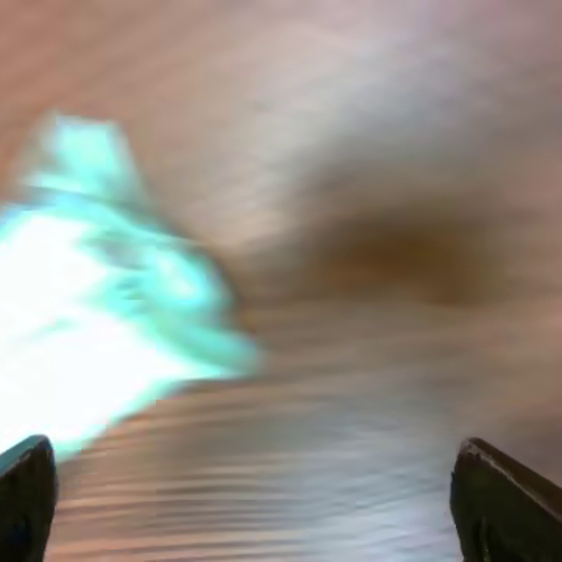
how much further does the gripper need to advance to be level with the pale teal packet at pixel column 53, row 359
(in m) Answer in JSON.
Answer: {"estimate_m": 0.066}
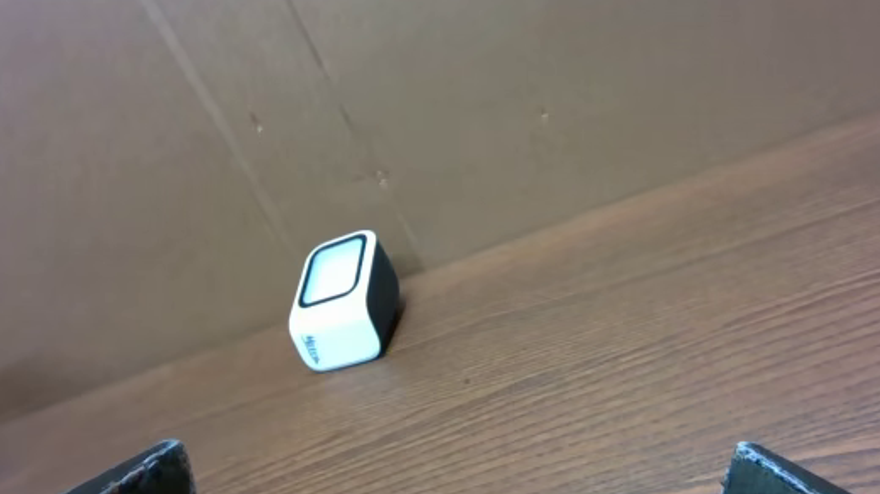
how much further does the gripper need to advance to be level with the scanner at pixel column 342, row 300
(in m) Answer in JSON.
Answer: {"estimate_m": 0.388}
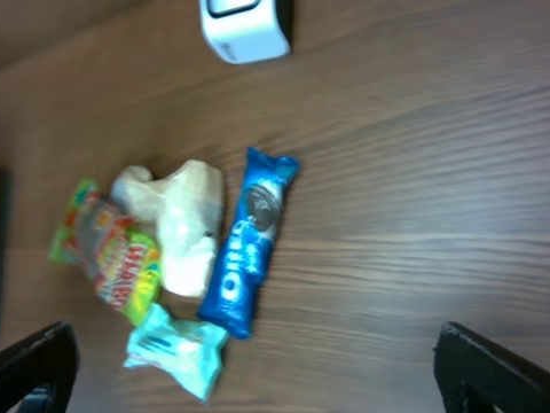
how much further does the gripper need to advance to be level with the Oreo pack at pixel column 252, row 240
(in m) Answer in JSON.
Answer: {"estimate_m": 0.260}
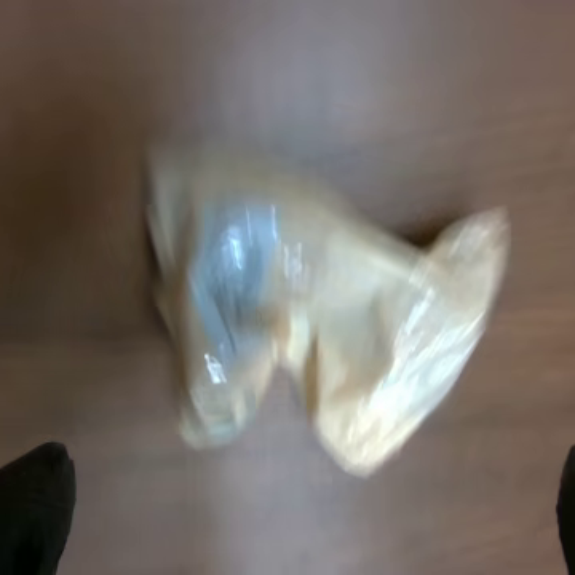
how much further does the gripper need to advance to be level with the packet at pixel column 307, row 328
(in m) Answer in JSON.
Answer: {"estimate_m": 0.155}
